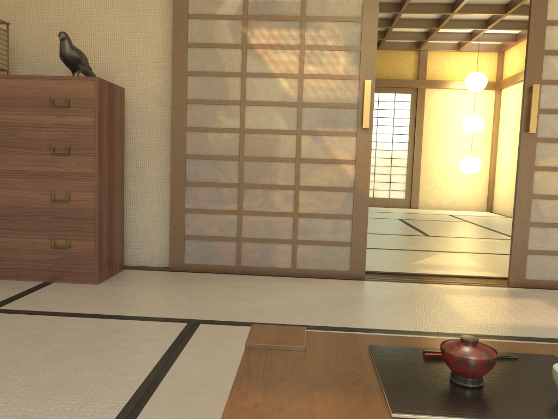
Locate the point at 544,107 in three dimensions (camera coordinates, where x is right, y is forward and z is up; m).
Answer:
(1.68, 3.05, 0.64)

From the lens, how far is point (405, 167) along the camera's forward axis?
357 inches

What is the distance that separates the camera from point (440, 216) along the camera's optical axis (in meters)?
7.64

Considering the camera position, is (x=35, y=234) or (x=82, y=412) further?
(x=35, y=234)

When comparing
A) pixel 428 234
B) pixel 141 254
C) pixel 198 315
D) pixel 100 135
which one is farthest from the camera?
pixel 428 234

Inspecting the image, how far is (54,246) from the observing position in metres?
2.80

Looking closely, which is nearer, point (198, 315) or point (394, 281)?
point (198, 315)

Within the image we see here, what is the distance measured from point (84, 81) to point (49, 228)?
2.85ft

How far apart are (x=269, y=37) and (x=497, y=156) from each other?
22.9 feet

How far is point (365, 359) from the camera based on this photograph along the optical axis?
1.00 metres

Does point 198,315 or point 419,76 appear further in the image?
point 419,76

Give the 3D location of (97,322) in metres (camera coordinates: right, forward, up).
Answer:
(-0.82, 2.17, -0.51)

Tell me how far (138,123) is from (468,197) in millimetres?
7287

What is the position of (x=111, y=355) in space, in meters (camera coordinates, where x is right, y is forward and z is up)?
(-0.63, 1.81, -0.55)

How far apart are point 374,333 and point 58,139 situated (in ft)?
6.65

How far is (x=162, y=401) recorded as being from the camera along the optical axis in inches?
58.5

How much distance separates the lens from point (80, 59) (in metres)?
2.93

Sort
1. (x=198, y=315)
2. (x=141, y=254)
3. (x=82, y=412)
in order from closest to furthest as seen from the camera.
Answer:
(x=82, y=412), (x=198, y=315), (x=141, y=254)

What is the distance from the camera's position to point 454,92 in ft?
29.1

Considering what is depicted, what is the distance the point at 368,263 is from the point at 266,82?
5.15 feet

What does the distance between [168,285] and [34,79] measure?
1395 millimetres

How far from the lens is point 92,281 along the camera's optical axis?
9.27 feet

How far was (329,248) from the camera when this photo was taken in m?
3.22
